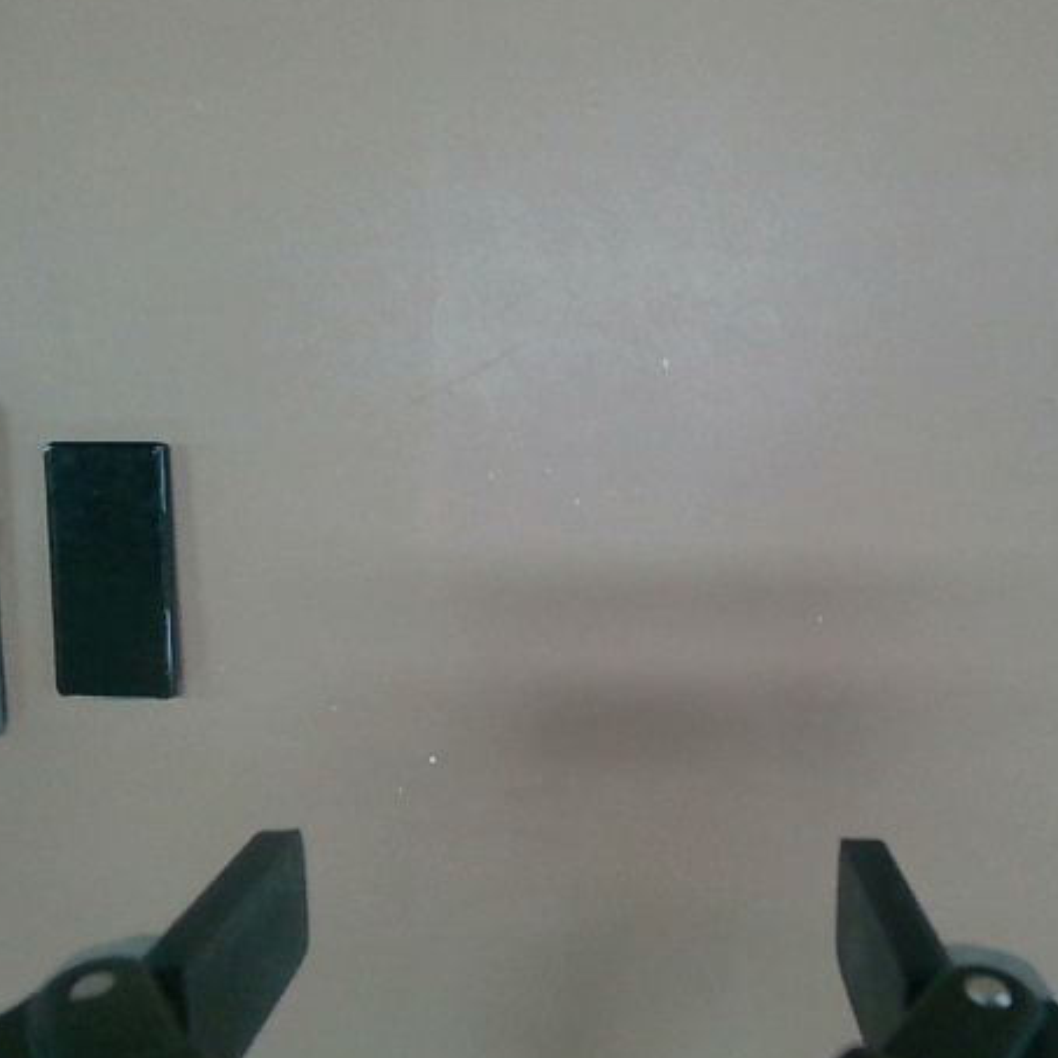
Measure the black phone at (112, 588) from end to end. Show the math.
Physical span ≈ 15.5 cm
Opposite edges: (106, 442), (118, 694)
Apparent span = sqrt((118 - 106)^2 + (694 - 442)^2) = 252 px
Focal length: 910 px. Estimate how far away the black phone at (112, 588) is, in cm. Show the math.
Depth = focal length * physical span / apparent span = 910 * 15.5 / 252 = 56.0 cm
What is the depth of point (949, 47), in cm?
51.4
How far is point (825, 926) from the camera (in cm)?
57.7
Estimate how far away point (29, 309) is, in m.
0.531
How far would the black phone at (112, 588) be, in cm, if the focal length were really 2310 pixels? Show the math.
Depth = focal length * physical span / apparent span = 2310 * 15.5 / 252 = 142.1 cm
